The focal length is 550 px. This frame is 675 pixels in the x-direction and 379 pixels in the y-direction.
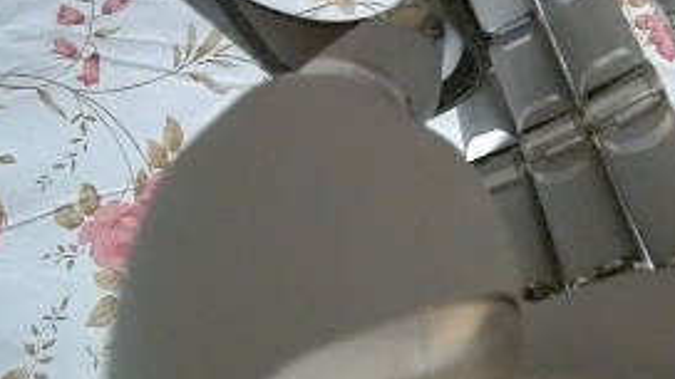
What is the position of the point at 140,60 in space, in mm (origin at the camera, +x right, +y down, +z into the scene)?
(-149, -98, 496)

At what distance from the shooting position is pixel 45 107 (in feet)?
1.71

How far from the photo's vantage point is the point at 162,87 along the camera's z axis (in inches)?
19.36

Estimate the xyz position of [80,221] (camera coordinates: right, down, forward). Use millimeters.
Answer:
(-190, 20, 512)

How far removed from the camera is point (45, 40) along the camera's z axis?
51.8 centimetres

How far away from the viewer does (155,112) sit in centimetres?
49.5

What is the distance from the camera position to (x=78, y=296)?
0.51m

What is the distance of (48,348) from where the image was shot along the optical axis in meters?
0.51

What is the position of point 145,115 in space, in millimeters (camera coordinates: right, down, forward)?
(-144, -57, 498)

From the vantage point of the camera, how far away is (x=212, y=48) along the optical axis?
1.569 ft

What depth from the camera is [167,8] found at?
488mm

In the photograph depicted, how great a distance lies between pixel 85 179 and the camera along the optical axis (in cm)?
51.3
